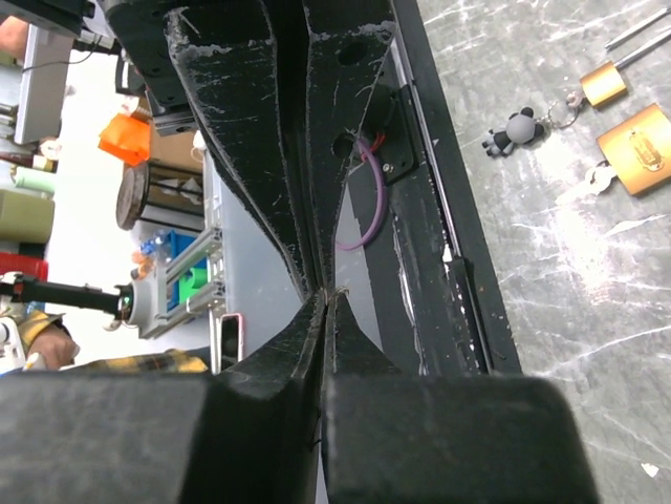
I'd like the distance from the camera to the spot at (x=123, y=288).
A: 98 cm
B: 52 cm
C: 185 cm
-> A
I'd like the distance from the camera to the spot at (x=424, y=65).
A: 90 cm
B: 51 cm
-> B
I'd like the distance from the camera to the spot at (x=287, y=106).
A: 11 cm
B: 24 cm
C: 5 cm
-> A
